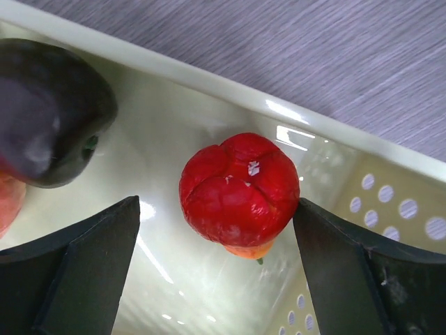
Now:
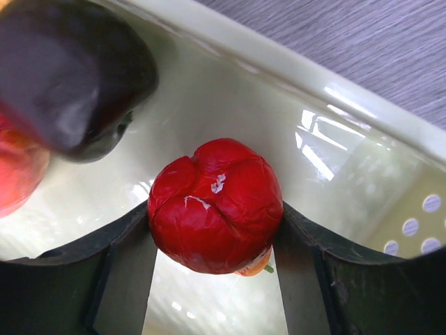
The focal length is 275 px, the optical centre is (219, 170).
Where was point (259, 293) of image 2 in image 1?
[240, 288]
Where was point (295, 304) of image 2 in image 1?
on the gripper
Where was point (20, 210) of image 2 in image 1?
[0, 244]
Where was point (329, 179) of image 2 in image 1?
hidden
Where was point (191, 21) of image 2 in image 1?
[136, 60]
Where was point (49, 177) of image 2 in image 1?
[27, 207]
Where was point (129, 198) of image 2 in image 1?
hidden
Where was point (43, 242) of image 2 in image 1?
hidden
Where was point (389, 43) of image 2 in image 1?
[313, 54]
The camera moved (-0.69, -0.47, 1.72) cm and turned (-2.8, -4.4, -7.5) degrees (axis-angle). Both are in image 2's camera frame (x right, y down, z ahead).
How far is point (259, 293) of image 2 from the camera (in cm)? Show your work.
Same point in image 1: (240, 288)
Lens distortion: small
With the camera's turn undone = (240, 288) rotated by (2.8, 4.4, 7.5) degrees = (246, 276)
Disparity in y = 276 - 293 = -17 px
Pixels from centre = 276 - 170 = 106 px
Depth = (focal length * move down - pixels from centre * move ahead) / disparity = (275 * (-0.47) - 106 * 1.72) / (-17) = (-129.25 - 182.32) / (-17) = -311.57 / (-17) = 18.3 cm
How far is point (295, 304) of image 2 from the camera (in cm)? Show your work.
Same point in image 1: it moves with the camera, so can't triangulate
Estimated depth: about 10.0 cm
